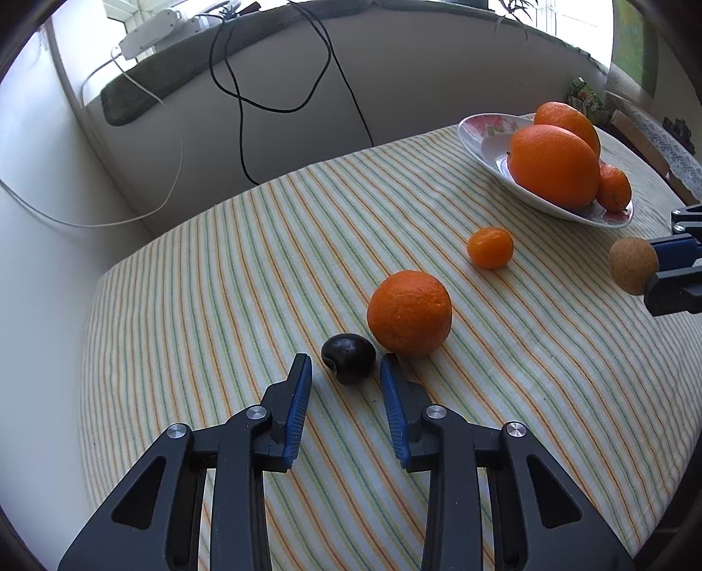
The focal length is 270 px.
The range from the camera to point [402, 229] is 17.1 cm.
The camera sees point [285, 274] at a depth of 16.4 cm.
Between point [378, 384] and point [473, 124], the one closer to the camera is point [378, 384].
